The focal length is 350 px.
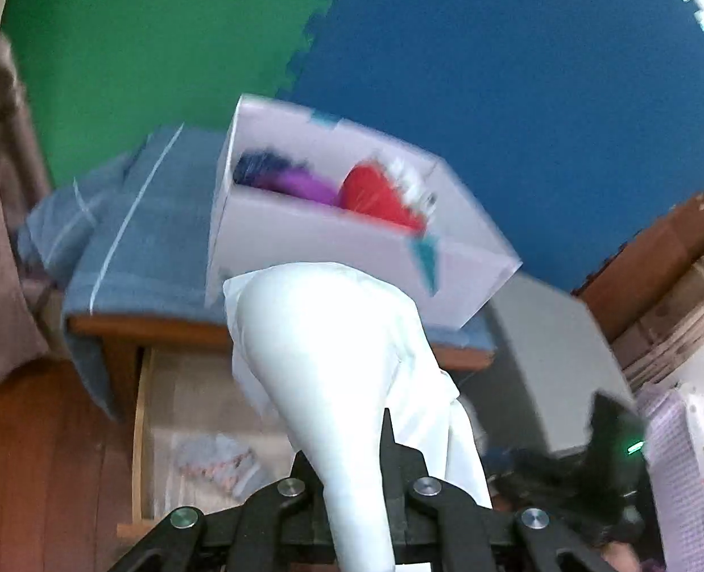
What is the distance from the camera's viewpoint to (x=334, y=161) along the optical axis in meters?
0.452

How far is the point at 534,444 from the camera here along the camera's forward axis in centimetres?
41.7

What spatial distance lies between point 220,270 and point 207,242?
10.2cm

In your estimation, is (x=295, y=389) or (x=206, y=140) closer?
(x=295, y=389)

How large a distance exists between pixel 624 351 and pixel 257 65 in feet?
5.610

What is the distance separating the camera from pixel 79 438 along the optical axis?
0.502 meters

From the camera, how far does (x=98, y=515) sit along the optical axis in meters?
0.420

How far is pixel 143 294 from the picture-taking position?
0.260 metres

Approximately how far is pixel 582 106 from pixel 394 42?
0.387 m

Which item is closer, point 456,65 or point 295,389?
point 295,389

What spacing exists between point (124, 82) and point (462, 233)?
0.612m

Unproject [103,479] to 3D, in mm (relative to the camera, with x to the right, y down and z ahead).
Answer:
(-491, 355, 475)

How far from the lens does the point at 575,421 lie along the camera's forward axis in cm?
46.2

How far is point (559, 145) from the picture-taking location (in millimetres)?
601

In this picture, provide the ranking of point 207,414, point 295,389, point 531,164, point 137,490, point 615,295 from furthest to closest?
point 615,295, point 531,164, point 207,414, point 137,490, point 295,389

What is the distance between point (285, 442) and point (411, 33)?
65.9 centimetres

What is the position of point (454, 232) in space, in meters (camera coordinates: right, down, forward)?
(0.132, -0.071, 0.442)

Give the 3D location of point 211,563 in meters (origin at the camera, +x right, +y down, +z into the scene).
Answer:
(-0.033, 0.061, 0.056)

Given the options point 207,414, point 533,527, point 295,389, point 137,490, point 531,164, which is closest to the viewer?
point 533,527

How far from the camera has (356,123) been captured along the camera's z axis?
0.585 m

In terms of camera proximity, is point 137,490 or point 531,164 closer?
point 137,490

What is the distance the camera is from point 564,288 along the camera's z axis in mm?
959

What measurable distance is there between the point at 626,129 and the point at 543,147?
0.224 metres
